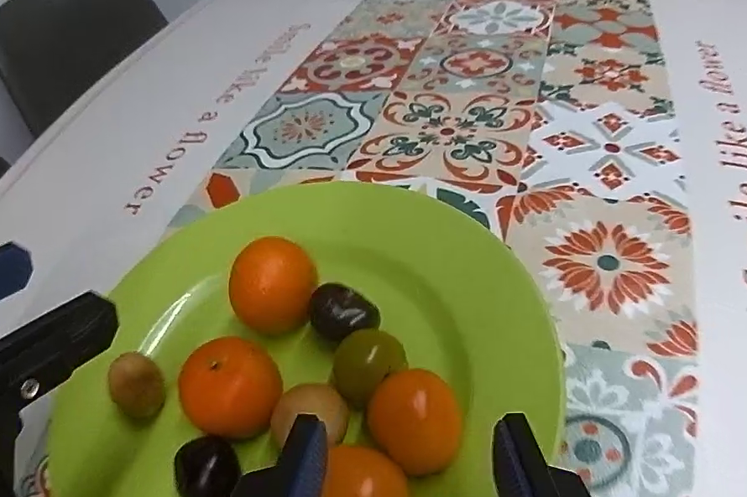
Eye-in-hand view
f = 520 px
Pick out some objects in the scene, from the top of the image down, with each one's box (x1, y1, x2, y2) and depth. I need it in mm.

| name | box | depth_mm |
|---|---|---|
| orange fruit | [228, 236, 318, 336] | 205 |
| green olive fruit | [332, 329, 407, 409] | 179 |
| orange fruit | [177, 336, 282, 439] | 177 |
| orange fruit | [366, 369, 463, 476] | 161 |

